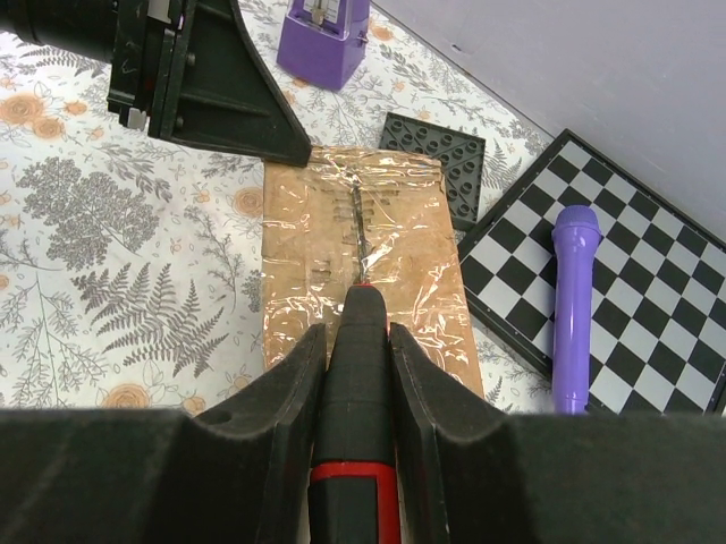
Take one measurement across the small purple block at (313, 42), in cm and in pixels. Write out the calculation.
Real size ≈ 11.6 cm
Opposite edges: (279, 39), (365, 47)
Size in pixels = √((365 − 279)² + (47 − 39)²) = 86 px
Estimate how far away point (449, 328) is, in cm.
22.7
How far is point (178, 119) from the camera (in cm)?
21.5
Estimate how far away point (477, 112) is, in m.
0.608
